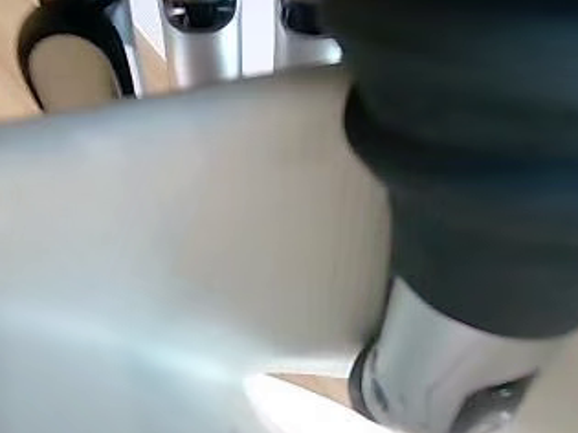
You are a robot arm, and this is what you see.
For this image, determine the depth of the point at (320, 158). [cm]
about 6.5 centimetres
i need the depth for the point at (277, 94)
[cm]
about 6.4 centimetres
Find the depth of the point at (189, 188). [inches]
about 2.8 inches
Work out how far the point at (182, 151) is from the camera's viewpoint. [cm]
about 6.7 centimetres
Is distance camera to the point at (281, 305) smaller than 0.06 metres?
no
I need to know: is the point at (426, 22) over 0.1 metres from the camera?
no
